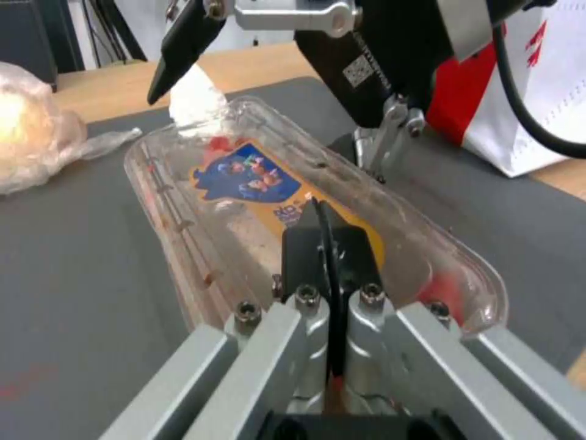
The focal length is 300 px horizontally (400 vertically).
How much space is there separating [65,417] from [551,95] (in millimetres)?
321

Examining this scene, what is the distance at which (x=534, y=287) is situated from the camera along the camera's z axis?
0.155 metres

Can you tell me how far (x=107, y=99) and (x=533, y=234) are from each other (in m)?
0.495

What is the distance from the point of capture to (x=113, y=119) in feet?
1.141

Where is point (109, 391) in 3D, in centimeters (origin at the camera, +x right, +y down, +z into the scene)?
(-7.5, 5.3, 12.2)

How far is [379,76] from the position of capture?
140 mm

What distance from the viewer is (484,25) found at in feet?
0.366

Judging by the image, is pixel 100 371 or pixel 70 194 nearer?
pixel 100 371

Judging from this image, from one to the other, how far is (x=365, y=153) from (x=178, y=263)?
0.120 m

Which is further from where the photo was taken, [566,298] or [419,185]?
[419,185]

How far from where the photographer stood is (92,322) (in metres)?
0.145

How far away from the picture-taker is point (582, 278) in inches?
6.29

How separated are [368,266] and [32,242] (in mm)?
209

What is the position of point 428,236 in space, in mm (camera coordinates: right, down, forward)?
(87, 8, 189)

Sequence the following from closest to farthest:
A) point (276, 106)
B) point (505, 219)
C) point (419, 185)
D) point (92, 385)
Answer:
1. point (92, 385)
2. point (505, 219)
3. point (419, 185)
4. point (276, 106)

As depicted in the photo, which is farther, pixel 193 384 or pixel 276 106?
pixel 276 106

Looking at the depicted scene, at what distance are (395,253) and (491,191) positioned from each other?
10.2 cm

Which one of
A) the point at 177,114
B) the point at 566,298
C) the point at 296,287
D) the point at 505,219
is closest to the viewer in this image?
the point at 296,287

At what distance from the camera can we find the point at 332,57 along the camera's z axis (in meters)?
0.138

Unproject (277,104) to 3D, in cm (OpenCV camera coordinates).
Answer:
(-1.8, -10.8, 37.1)

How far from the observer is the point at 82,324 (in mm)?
145

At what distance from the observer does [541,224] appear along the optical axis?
19.3 centimetres

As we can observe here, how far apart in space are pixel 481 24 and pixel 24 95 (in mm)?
306
